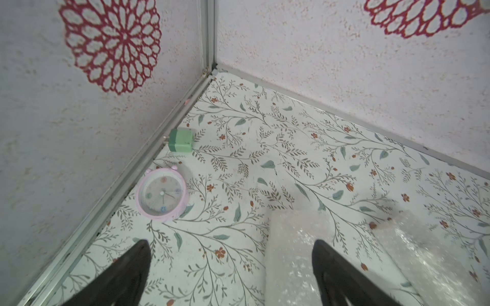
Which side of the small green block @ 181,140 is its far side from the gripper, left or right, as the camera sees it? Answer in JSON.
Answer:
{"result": "left"}
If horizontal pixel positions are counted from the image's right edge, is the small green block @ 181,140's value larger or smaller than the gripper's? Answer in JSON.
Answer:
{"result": "larger"}
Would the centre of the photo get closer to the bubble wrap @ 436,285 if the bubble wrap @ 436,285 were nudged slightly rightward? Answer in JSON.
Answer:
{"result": "no"}
